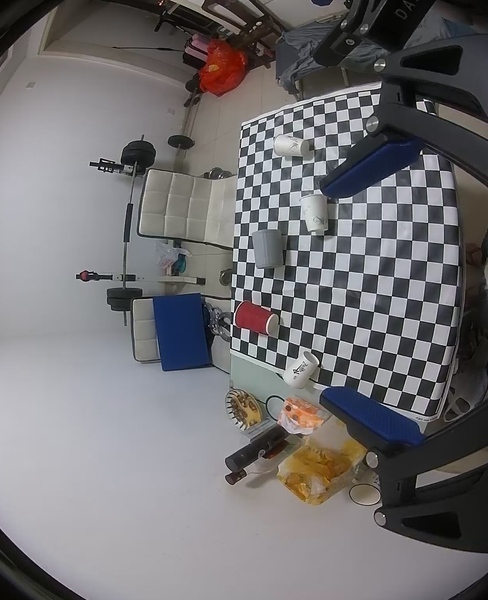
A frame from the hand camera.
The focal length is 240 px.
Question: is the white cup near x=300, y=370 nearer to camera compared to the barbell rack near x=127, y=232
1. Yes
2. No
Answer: 1

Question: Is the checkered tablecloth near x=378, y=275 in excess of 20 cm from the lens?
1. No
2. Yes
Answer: 2

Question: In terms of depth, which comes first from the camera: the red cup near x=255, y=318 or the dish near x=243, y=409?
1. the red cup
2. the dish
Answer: 1

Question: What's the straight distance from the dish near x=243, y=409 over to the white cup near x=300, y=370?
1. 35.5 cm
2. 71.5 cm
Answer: 1

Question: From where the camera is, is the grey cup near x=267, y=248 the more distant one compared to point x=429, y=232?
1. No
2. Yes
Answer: 2

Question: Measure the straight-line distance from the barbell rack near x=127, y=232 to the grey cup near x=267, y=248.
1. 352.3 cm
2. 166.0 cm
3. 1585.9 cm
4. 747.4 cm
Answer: 2

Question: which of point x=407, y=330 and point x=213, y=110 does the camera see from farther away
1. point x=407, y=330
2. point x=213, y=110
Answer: 2

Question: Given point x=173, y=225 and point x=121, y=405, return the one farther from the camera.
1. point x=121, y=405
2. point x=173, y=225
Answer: 2

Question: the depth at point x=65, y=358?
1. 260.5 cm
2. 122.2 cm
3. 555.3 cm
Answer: 2

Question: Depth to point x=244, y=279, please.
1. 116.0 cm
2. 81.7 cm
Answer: 2

